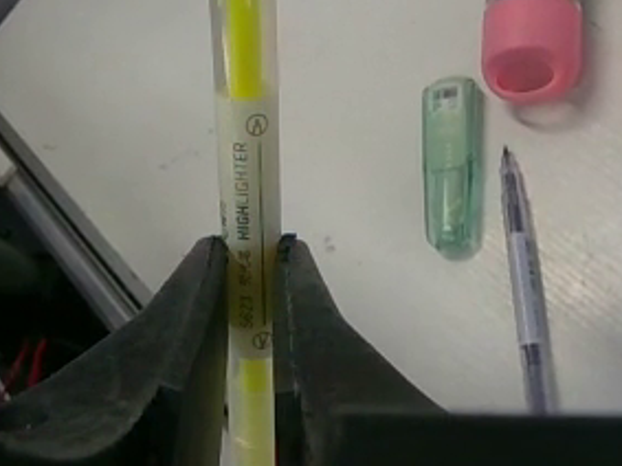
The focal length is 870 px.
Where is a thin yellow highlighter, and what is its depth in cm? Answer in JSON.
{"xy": [245, 49], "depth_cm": 12.8}
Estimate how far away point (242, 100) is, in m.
0.128
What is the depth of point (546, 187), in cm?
36.9
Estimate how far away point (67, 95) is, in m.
0.592
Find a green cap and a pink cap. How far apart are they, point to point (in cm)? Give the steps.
Green cap: at (451, 192), depth ≈ 38.2 cm
Pink cap: at (532, 42), depth ≈ 36.0 cm
Offset in the image plane ≈ 7.0 cm
Depth offset = 38.2 − 36.0 = 2.2 cm
Distance = √(offset in the image plane² + depth offset²) = √(7.0² + 2.2²) = 7.3 cm
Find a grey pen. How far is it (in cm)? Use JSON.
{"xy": [524, 291], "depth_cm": 34.7}
